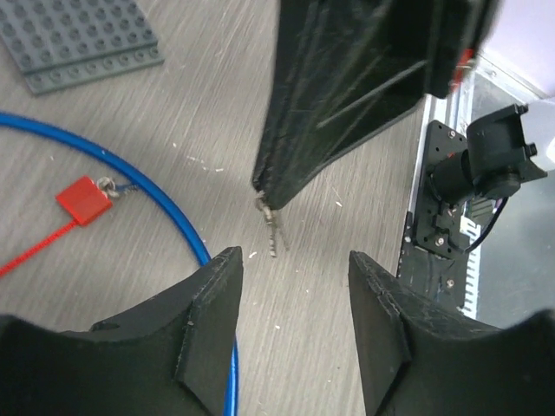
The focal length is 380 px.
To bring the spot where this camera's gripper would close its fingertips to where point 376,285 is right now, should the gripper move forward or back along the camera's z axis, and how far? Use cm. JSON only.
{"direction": "back", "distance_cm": 4.9}

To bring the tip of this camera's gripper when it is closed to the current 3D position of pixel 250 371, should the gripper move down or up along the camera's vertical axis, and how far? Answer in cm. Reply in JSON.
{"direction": "down", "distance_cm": 13.5}

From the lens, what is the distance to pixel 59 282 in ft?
1.049

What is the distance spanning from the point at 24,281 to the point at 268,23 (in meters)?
0.392

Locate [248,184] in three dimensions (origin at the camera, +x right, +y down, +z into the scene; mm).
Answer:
(-31, -26, 408)

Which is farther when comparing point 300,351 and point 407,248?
point 407,248

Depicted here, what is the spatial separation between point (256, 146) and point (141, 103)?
4.93 inches

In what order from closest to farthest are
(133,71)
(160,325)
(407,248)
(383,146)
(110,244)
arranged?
(160,325)
(110,244)
(133,71)
(407,248)
(383,146)

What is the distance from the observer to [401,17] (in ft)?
0.413

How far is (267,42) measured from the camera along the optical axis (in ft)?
1.552

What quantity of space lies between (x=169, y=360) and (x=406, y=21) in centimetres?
12.6

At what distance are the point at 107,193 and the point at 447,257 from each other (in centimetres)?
40.1

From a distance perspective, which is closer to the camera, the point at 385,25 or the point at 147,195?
the point at 385,25

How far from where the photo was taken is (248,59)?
1.492 ft

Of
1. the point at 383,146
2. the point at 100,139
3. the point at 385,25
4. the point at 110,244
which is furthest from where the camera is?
the point at 383,146

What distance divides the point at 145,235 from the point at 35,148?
121mm

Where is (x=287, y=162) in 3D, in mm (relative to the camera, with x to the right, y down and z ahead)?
(4, -16, 136)

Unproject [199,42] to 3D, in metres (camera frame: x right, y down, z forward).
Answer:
(-0.090, -0.190, 0.436)

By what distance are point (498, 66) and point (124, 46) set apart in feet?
2.024

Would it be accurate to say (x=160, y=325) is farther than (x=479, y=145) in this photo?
No

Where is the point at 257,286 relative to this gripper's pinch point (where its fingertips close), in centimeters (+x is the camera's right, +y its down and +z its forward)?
(-2.5, 6.0, 23.1)

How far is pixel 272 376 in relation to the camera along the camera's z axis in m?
0.360

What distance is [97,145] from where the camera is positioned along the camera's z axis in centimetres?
35.5

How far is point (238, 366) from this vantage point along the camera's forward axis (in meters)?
0.350

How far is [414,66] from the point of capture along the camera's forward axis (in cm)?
13.7

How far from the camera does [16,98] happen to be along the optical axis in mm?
348

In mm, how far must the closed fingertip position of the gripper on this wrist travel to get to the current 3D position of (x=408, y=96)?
82
